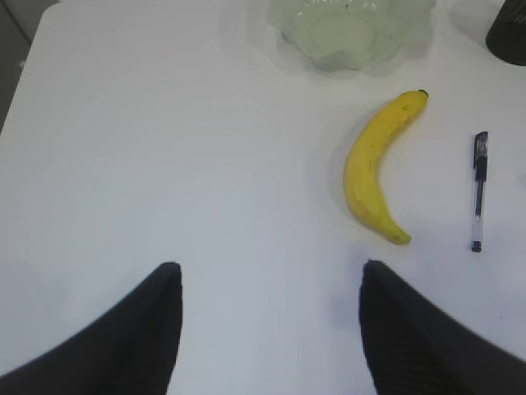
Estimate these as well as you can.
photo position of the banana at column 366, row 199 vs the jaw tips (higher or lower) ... Higher.
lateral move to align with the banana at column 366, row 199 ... Right by 10 cm.
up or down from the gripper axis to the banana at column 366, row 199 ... Down.
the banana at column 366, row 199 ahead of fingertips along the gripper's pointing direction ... 27 cm.
